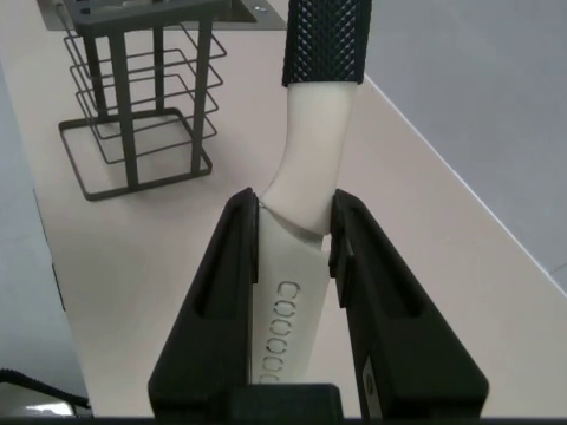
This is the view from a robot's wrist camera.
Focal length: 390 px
Estimate the distance from the camera to point (182, 133).
Its depth is about 44.9 centimeters.
Length of the straight line joining point (554, 122) and point (112, 216)?
Best guess: 52.6 centimeters.
Tell me the distance from the viewpoint to point (444, 125).
58.7 centimeters.
Pick the farther one: point (96, 339) or point (490, 77).
Point (490, 77) sits farther back.
What is the depth value of point (494, 201)?
Somewhere near 52.8 centimeters.
Depth check: which is nearer the camera, point (112, 216) or point (554, 122)?
Point (112, 216) is nearer the lens.
